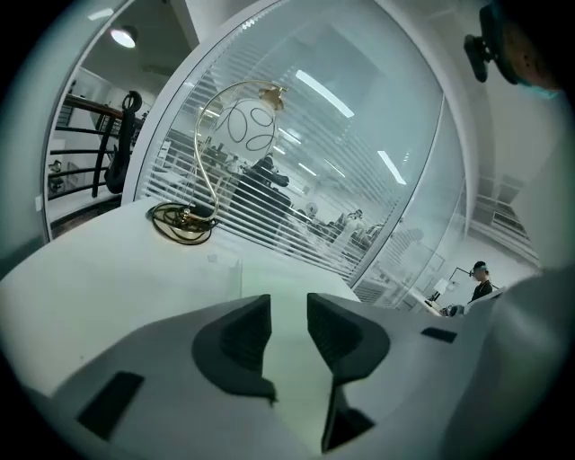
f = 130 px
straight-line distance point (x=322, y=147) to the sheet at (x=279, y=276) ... 42.7 cm.
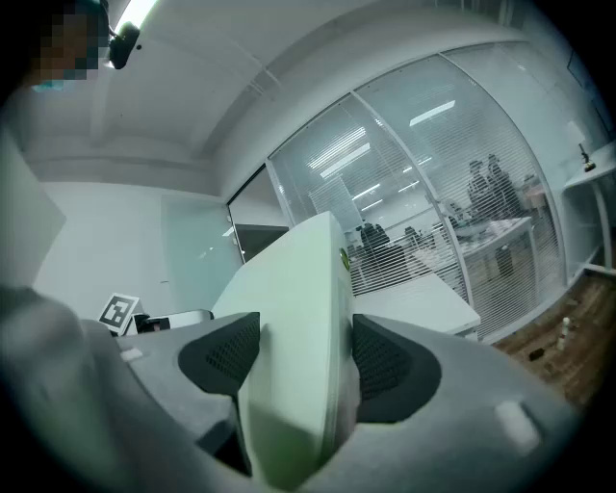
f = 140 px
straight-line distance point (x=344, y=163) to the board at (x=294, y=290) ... 117.9 cm.
